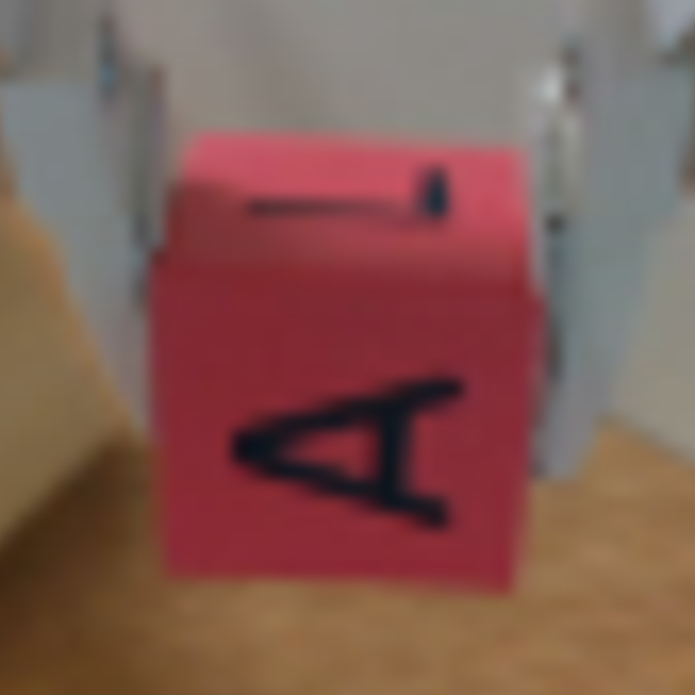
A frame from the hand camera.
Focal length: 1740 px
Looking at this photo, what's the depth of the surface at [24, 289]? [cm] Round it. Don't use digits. forty-five centimetres
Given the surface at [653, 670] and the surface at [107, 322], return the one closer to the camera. the surface at [107, 322]
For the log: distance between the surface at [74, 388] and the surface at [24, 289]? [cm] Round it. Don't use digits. four centimetres
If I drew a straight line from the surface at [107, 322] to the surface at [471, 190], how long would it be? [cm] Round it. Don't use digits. four centimetres
